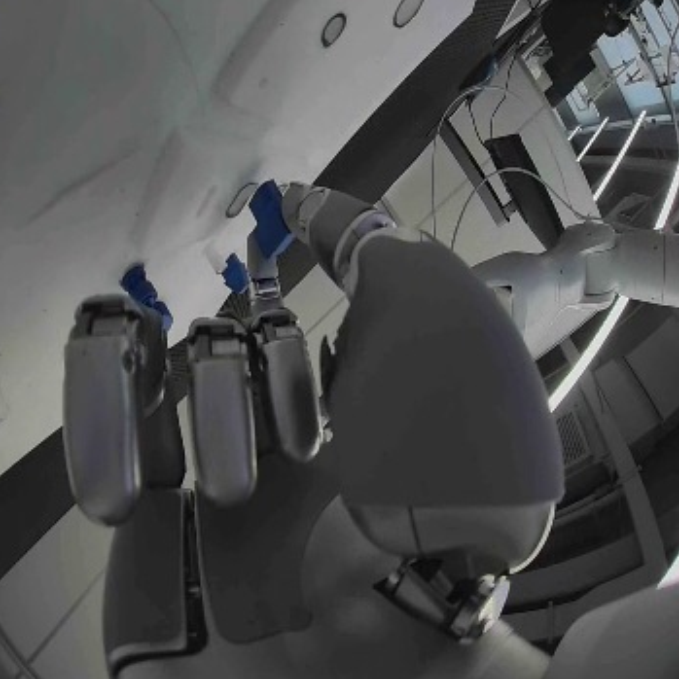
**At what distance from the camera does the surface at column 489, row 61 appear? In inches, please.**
About 13 inches

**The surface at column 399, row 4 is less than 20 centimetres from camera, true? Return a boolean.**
True

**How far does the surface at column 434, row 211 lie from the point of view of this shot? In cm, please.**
About 119 centimetres

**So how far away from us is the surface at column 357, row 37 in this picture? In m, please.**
About 0.08 metres

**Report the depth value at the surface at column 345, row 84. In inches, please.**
About 4 inches

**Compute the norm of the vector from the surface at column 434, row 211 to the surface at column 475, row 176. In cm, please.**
About 51 centimetres

